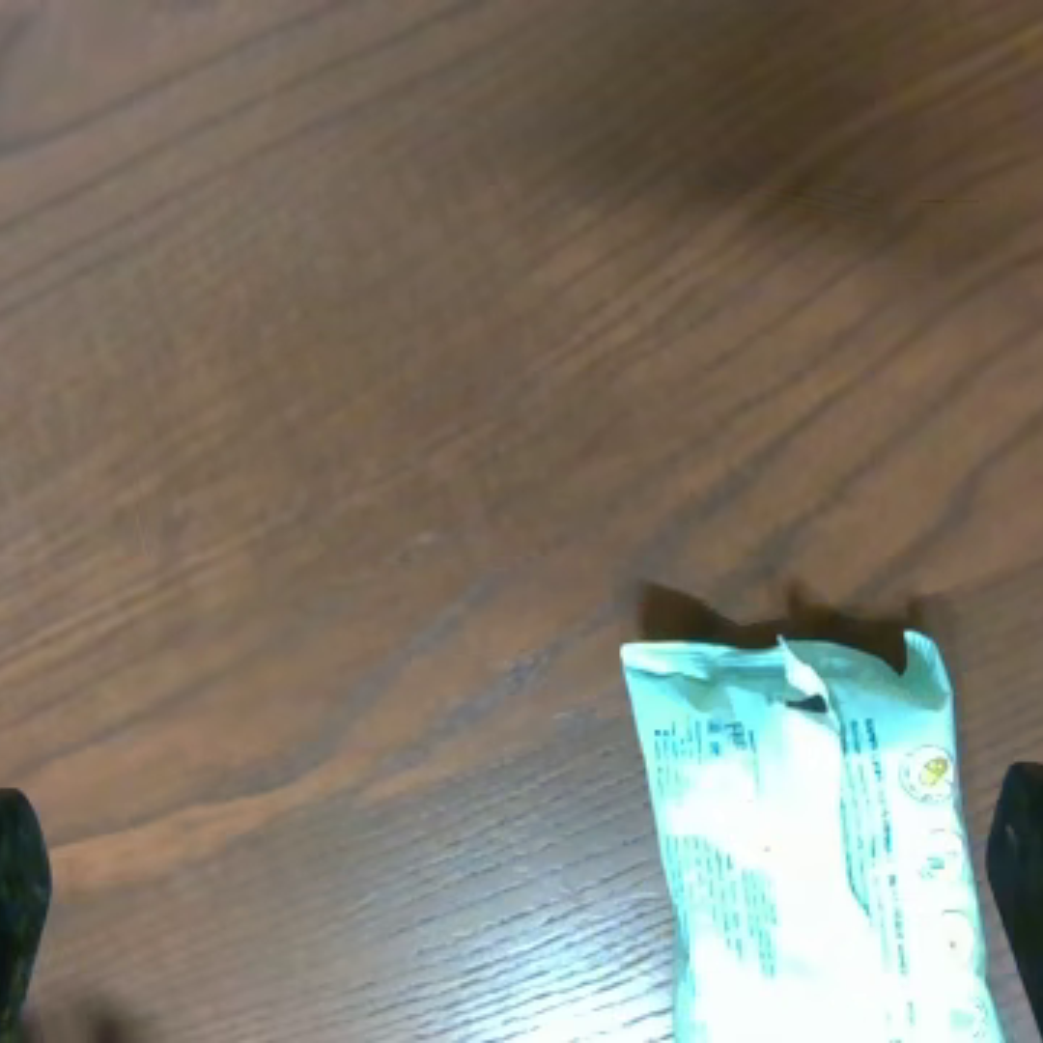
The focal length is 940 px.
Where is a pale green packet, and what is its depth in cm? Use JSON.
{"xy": [798, 740], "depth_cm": 21.8}
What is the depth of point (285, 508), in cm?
28.5
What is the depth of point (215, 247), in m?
0.294
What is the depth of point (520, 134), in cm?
26.8
